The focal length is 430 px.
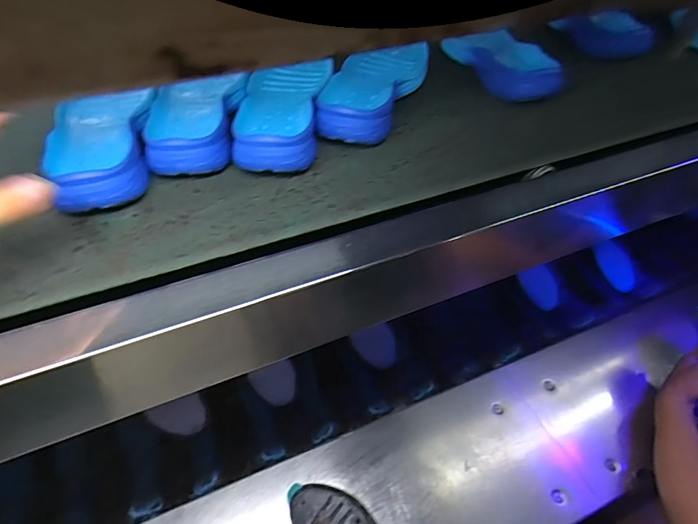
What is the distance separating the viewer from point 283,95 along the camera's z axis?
0.495 m

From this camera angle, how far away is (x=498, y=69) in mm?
529

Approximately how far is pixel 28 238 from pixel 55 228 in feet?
0.066

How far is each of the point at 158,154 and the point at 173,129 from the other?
0.063 meters

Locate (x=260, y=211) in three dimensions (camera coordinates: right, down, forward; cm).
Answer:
(-8.0, -4.5, 38.3)

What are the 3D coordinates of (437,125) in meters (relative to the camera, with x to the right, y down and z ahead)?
(0.099, -0.153, 0.482)

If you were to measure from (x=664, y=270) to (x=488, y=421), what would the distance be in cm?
71.9

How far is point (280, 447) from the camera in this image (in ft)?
2.292

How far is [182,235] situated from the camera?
1.183 ft

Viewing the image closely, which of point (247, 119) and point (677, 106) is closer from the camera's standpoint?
point (247, 119)

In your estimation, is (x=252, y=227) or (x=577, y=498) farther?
(x=577, y=498)

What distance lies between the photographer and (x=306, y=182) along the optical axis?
412 millimetres

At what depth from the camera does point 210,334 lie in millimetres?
699

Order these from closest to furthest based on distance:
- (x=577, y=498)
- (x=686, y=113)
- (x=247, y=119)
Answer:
1. (x=247, y=119)
2. (x=686, y=113)
3. (x=577, y=498)

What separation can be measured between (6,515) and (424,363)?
67.2cm

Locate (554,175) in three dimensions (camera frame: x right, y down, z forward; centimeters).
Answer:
(20.9, -8.8, 43.7)

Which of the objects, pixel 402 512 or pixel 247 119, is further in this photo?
pixel 402 512

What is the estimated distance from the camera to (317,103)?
437 millimetres

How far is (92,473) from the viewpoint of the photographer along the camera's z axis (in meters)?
0.614

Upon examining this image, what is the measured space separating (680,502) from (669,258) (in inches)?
27.01

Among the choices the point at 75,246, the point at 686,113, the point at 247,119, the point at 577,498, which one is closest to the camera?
the point at 75,246

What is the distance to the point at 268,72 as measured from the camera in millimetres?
519

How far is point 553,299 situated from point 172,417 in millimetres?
774
